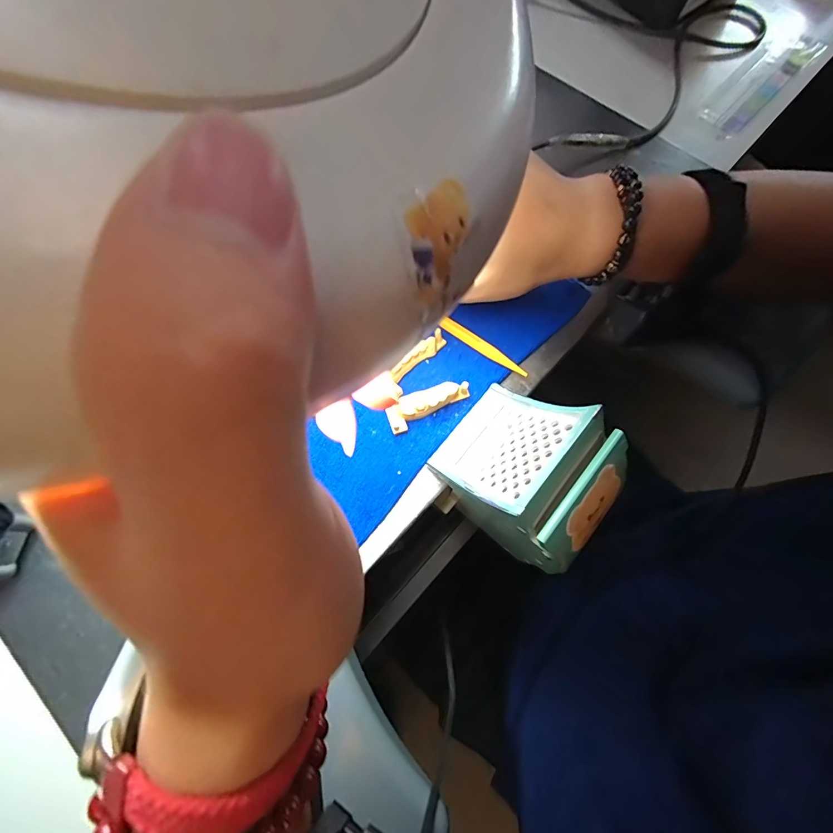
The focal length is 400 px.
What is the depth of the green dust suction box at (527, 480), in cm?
24.1
